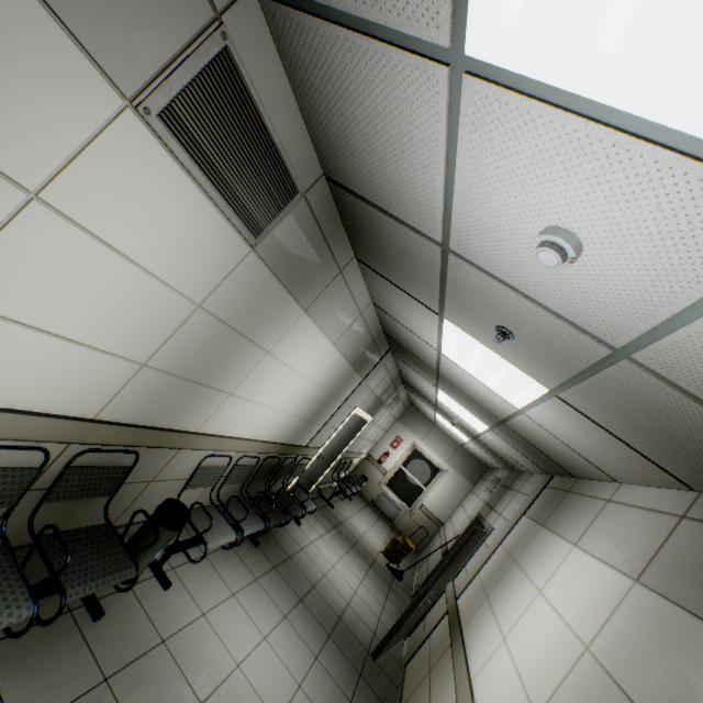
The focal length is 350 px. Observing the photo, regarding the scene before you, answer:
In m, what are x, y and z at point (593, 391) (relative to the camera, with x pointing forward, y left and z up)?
(2.11, -1.45, -0.24)

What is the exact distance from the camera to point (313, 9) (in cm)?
130

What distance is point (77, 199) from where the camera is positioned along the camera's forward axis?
142cm

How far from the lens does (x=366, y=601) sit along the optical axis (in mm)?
5555

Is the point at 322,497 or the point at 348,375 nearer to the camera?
the point at 348,375

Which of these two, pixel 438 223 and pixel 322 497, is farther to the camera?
pixel 322 497

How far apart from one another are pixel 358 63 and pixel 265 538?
5.30m

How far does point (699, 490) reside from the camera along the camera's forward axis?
7.15ft

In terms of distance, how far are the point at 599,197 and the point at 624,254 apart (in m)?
0.24

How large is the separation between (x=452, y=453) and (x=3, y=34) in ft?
37.7

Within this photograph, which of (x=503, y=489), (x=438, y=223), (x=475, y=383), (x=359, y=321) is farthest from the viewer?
(x=503, y=489)

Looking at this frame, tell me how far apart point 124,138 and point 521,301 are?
1966 millimetres

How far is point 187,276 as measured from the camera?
80.2 inches

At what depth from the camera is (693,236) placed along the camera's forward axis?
984mm

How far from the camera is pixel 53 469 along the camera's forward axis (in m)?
2.17

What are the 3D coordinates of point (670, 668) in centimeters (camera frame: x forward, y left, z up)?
(159, -145, -144)

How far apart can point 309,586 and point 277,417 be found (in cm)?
243

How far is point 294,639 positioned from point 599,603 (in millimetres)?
2943

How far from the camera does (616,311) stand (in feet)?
4.70

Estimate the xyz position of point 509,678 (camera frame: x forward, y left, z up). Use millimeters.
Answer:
(2555, -1146, -2375)

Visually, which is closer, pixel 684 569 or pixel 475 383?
pixel 684 569

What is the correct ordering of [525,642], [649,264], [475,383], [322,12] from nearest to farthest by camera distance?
[649,264], [322,12], [525,642], [475,383]

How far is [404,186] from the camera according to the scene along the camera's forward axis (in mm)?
1775
